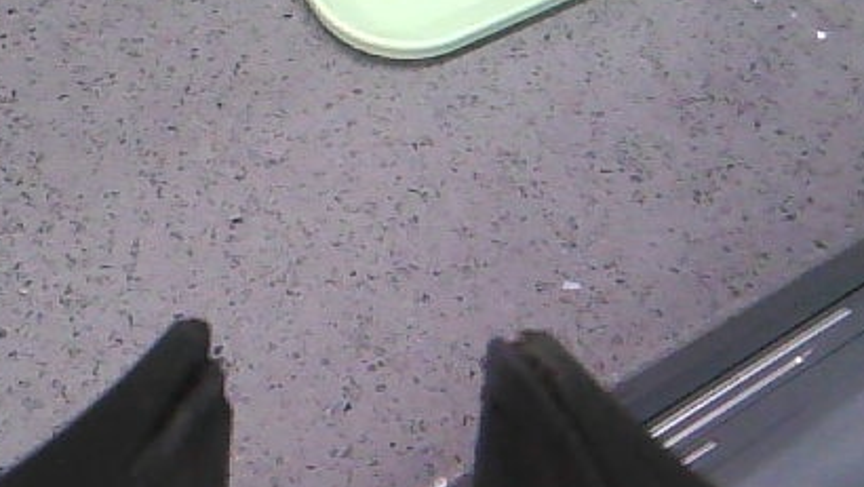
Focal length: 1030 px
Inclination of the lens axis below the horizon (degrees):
61°
